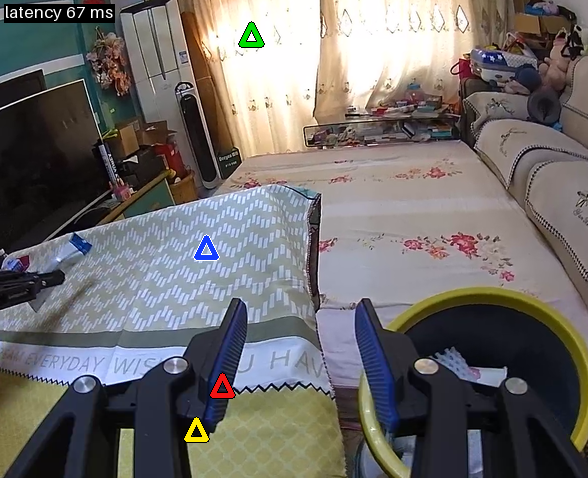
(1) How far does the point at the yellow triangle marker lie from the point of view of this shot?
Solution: Approximately 0.07 m.
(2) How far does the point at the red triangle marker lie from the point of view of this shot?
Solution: Approximately 0.08 m.
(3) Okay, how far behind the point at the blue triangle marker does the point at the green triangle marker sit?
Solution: 1.90 m behind.
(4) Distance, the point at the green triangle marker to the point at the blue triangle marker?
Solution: That's roughly 2.64 m.
